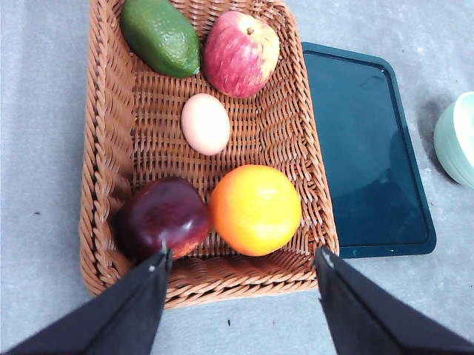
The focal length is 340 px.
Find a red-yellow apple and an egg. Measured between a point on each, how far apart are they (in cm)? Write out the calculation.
Red-yellow apple: pixel (242, 46), depth ≈ 29.8 cm
Egg: pixel (204, 118), depth ≈ 29.6 cm
Offset in the image plane ≈ 7.2 cm
Depth offset = 29.8 - 29.6 = 0.2 cm
Total distance = √(offset in the image plane² + depth offset²) = √(7.2² + 0.2²) = 7.2 cm
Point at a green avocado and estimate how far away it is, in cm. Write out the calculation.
Pixel: (157, 31)
Edge pixels: (140, 57), (183, 15)
Size in the image = √((183 - 140)² + (57 - 15)²) = 60 px
Real size ≈ 5.5 cm
Distance = focal length × real size / size in the image = 340 × 5.5 / 60 = 31.2 cm
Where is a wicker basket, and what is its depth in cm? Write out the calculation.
Pixel: (137, 146)
Edge pixels: (84, 153), (320, 153)
Size in the image = 320 - 84 = 236 px
Real size ≈ 19.6 cm
Distance = focal length × real size / size in the image = 340 × 19.6 / 236 = 28.2 cm
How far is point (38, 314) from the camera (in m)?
0.25
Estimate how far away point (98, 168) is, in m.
0.24
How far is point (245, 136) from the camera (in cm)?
35.3
